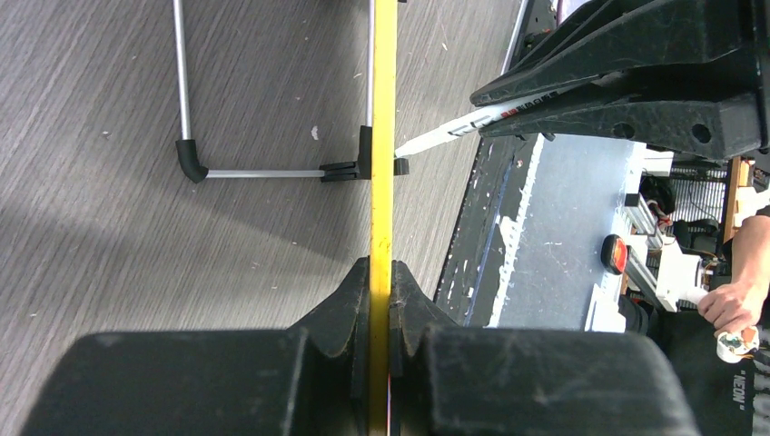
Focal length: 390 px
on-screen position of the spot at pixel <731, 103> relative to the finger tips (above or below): Above.
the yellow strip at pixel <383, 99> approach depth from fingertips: 0.4 inches.
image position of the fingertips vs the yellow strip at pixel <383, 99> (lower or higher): Lower.
